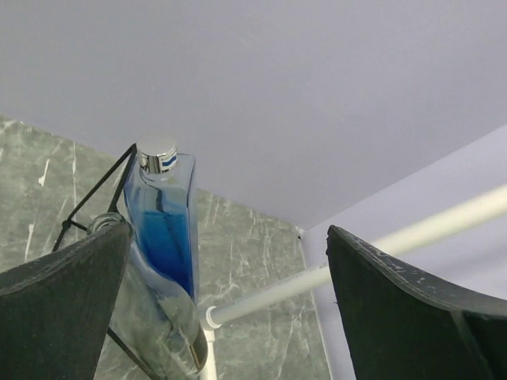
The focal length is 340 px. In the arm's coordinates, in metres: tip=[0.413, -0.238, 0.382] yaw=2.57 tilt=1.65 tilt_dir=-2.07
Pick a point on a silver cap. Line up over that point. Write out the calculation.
Silver cap: pixel (157, 153)
Spot straight below the gripper: below the picture
Offset right in the picture ≈ -0.005 m
Offset up in the picture ≈ 0.135 m
Picture right, in the arm's axes = (cos(yaw), sin(yaw)) = (cos(2.57), sin(2.57)) = (-0.841, 0.541)
Picture up, in the arm's axes = (-sin(yaw), cos(yaw)) = (-0.541, -0.841)
Move = offset right * picture right + offset up * picture up = -0.005 * (-0.841, 0.541) + 0.135 * (-0.541, -0.841) = (-0.069, -0.116) m
New position = tip + move = (0.413, -0.238) + (-0.069, -0.116) = (0.344, -0.354) m
Distance to move = sqrt((-0.069)^2 + (-0.116)^2) = 0.135 m
Already lined up (within 0.02 m)? 0.135 >= 0.02, so no
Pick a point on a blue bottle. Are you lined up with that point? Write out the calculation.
Blue bottle: pixel (162, 226)
Spot straight below the gripper: below the picture
Offset right in the picture ≈ 0.047 m
Offset up in the picture ≈ 0.124 m
Picture right, in the arm's axes = (cos(yaw), sin(yaw)) = (cos(2.57), sin(2.57)) = (-0.841, 0.541)
Picture up, in the arm's axes = (-sin(yaw), cos(yaw)) = (-0.541, -0.841)
Move = offset right * picture right + offset up * picture up = 0.047 * (-0.841, 0.541) + 0.124 * (-0.541, -0.841) = (-0.107, -0.079) m
New position = tip + move = (0.413, -0.238) + (-0.107, -0.079) = (0.306, -0.317) m
Distance to move = sqrt((-0.107)^2 + (-0.079)^2) = 0.133 m
Lined up (within 0.02 m)? 0.133 >= 0.02, so no
